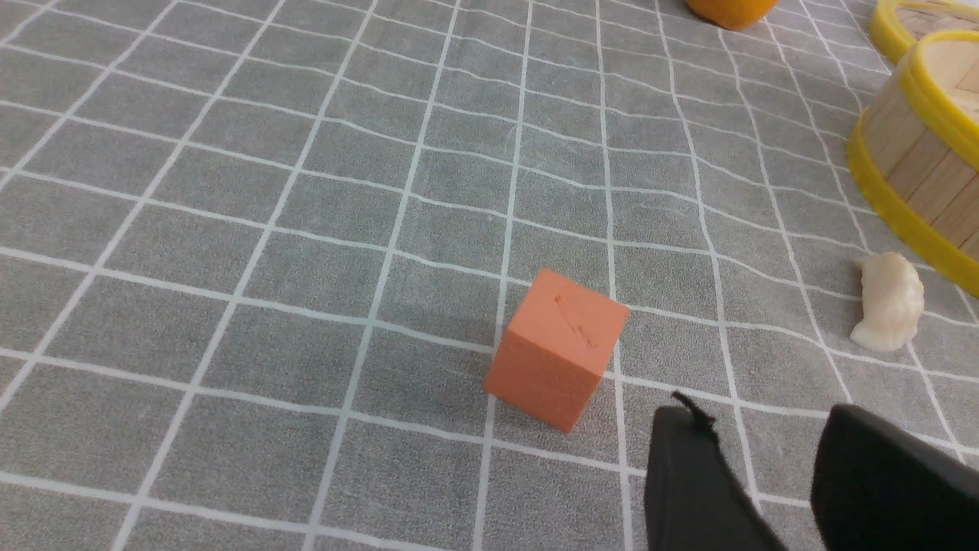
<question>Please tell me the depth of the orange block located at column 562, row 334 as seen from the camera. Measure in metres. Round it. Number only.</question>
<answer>0.22</answer>
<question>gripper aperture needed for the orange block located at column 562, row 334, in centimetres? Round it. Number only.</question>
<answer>3</answer>
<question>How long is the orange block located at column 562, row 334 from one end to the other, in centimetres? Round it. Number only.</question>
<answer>5</answer>
